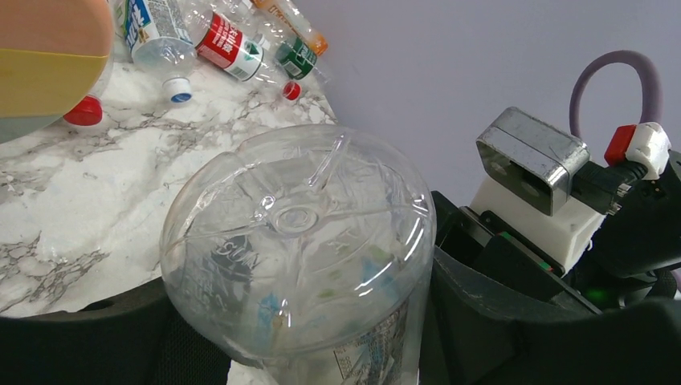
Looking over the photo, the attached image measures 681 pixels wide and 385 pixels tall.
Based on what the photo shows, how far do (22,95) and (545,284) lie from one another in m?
0.326

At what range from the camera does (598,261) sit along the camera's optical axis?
217mm

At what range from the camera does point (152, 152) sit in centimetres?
41.7

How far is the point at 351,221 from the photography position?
0.327ft

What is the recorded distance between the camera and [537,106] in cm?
66.3

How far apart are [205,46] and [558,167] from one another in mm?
492

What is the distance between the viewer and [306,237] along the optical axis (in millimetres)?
95

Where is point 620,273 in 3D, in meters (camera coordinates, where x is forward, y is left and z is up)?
(0.212, -0.170, -0.047)

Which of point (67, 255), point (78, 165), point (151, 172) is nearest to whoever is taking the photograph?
point (67, 255)

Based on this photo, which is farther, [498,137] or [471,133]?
[471,133]

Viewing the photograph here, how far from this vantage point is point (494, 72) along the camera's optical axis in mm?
673

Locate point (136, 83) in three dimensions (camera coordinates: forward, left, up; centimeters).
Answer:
(42.9, 25.8, 14.2)

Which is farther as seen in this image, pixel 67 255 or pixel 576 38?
pixel 576 38

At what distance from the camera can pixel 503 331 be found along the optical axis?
0.058 metres

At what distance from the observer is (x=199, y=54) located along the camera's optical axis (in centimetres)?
51.1

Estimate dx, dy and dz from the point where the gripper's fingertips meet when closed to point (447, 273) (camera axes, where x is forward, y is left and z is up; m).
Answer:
(-0.052, -0.036, -0.003)

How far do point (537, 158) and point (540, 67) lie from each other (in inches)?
23.93

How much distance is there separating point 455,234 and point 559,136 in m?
0.078

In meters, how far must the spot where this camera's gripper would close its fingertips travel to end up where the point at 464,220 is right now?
0.092

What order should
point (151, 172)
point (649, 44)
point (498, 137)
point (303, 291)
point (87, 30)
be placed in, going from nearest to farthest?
point (303, 291) < point (498, 137) < point (87, 30) < point (151, 172) < point (649, 44)

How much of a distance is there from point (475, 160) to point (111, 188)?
2.147ft

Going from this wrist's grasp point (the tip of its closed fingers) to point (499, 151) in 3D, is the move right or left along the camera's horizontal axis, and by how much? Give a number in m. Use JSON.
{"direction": "right", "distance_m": 0.078}

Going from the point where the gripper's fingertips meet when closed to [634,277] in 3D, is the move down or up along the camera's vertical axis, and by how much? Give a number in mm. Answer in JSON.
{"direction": "down", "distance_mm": 33}

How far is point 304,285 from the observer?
0.086 m

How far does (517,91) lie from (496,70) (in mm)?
56

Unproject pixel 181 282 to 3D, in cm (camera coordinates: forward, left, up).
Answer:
(8.6, 4.0, -2.1)

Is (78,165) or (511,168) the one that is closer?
(511,168)
